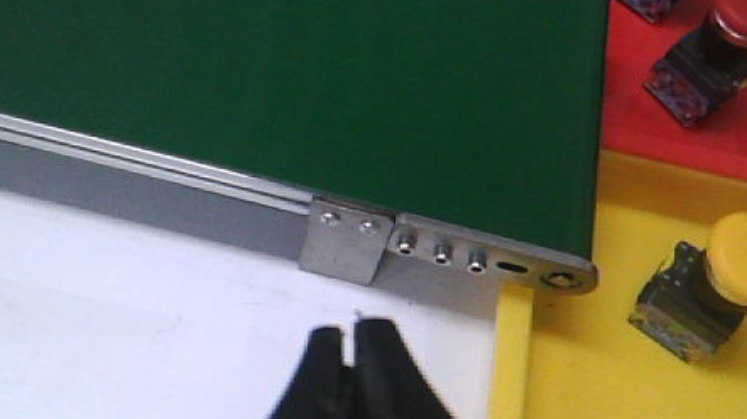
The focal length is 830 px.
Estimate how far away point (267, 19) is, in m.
0.357
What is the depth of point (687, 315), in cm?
34.9
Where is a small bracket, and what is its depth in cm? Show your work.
Position in the image: (343, 247)
Opposite edges: (307, 233), (382, 252)
Span in the image = sqrt((382 - 307)^2 + (252 - 233)^2) = 77 px
Real span: about 3.2 cm
Distance from the camera = focal length * real span / span in the image = 830 * 3.2 / 77 = 34.5 cm
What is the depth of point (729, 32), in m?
0.386
